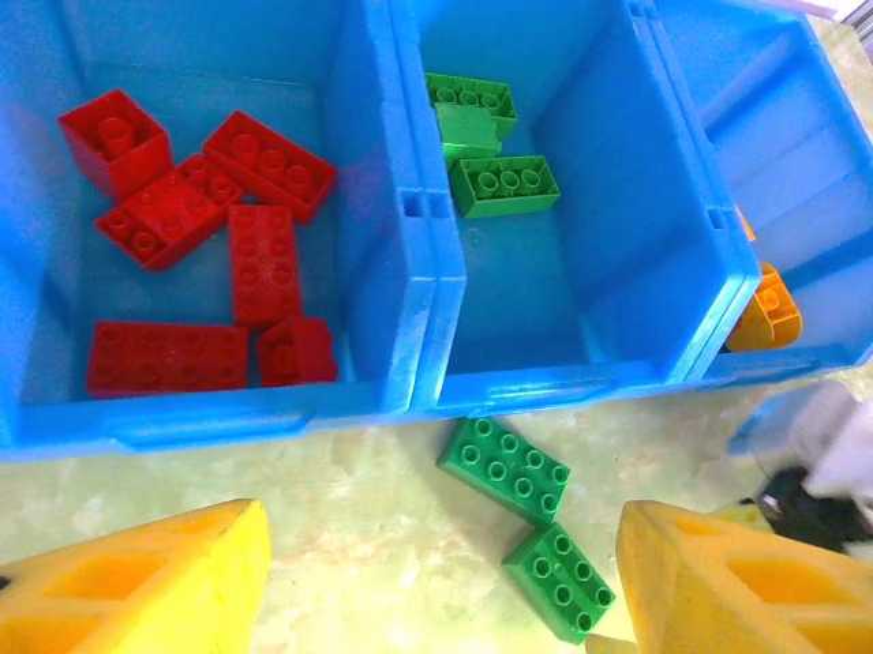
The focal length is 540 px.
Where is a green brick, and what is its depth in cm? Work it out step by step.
Position in the image: (547, 566)
Opposite edges: (533, 605), (588, 561)
Span in pixels = sqrt((588 - 533)^2 + (605 - 561)^2) = 70 px
Actual span: about 3.5 cm
Depth = focal length * actual span / span in pixels = 540 * 3.5 / 70 = 27.0 cm
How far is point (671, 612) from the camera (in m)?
0.073
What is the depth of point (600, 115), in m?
0.321
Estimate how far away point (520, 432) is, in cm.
30.6
